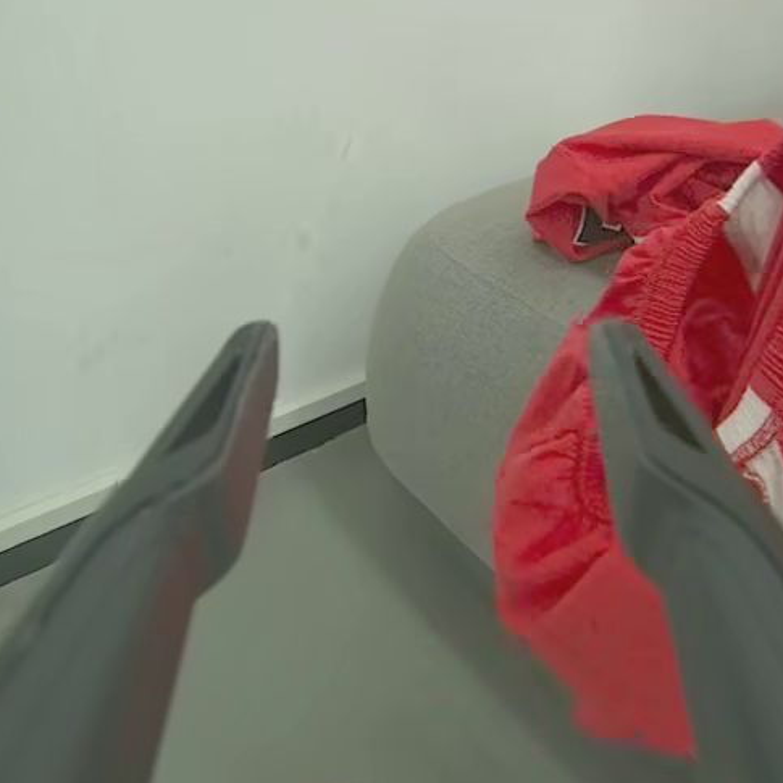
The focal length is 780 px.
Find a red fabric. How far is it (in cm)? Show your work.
Position in the image: (640, 170)
Opposite edges: (530, 221), (763, 121)
Apparent span = √((763 - 530)² + (221 - 121)²) = 254 px
True span ≈ 16.2 cm
Distance from the camera = focal length × true span / apparent span = 780 × 16.2 / 254 = 49.7 cm
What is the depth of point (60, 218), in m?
0.569
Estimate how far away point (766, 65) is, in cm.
112.2
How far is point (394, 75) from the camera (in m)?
0.707
